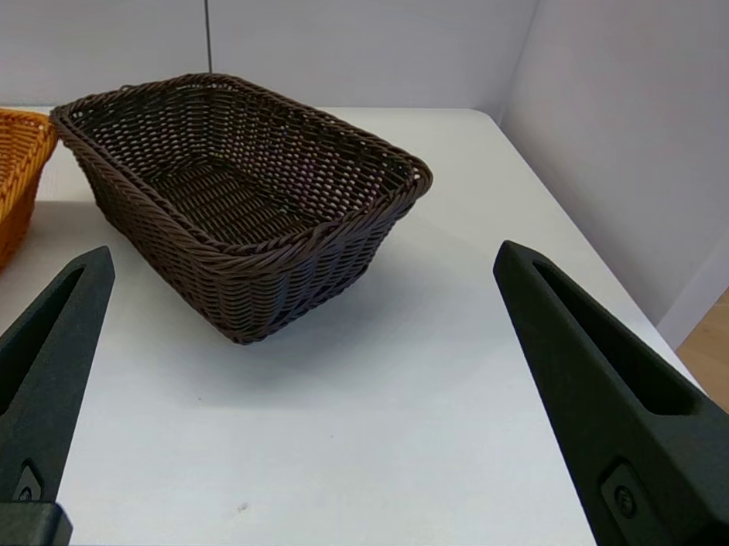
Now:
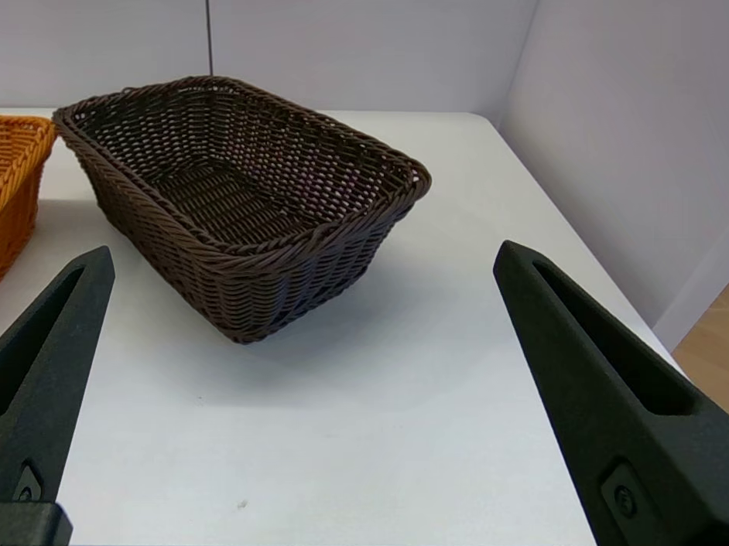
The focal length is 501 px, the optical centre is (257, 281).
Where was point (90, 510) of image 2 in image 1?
[91, 510]
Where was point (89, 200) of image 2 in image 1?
[87, 199]
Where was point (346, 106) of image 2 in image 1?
[346, 103]
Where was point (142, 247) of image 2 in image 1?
[141, 246]
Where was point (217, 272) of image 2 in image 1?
[216, 272]
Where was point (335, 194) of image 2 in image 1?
[335, 192]
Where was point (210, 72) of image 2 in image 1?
[209, 69]
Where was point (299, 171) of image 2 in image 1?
[299, 169]
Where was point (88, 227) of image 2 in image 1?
[86, 226]
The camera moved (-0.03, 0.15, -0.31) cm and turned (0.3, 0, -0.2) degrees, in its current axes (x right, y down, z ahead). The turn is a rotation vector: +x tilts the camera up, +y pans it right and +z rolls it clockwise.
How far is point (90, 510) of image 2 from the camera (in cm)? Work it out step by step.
Match in image 1: (91, 510)
Lens distortion: small
Without the rotation = (91, 510) rotated by (-0.3, 0, 0.2) degrees = (90, 513)
Parallax in y = 513 - 510 = 3 px, too small to triangulate
Estimated depth: about 25.9 cm
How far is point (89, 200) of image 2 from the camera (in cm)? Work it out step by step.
Match in image 1: (87, 199)
Lens distortion: small
Without the rotation = (87, 199) rotated by (-0.3, 0, 0.2) degrees = (87, 201)
Parallax in x = 87 - 89 = -2 px, too small to triangulate
Estimated depth: about 52.4 cm
